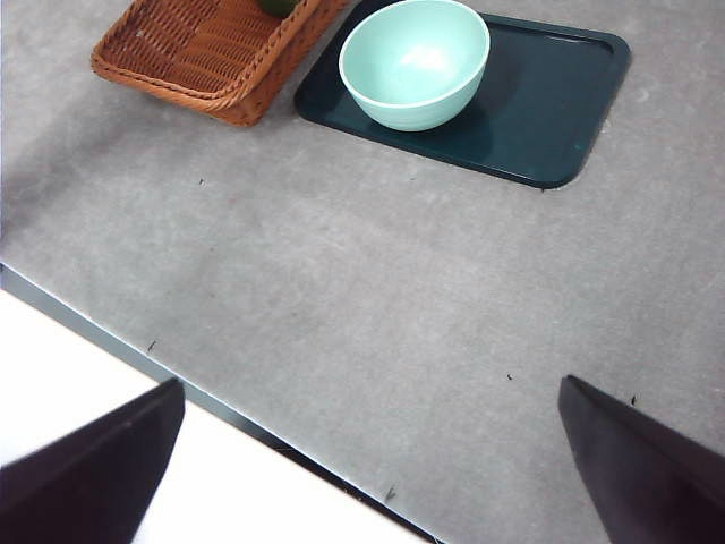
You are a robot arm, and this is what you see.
With pixel columns counted from the left edge, is the centre column minus the tray at (x=527, y=129)'s column negative or positive?
Answer: Negative
Would the part of the tray at (x=527, y=129) survive a crop that discards the left half of the image?
Answer: Yes
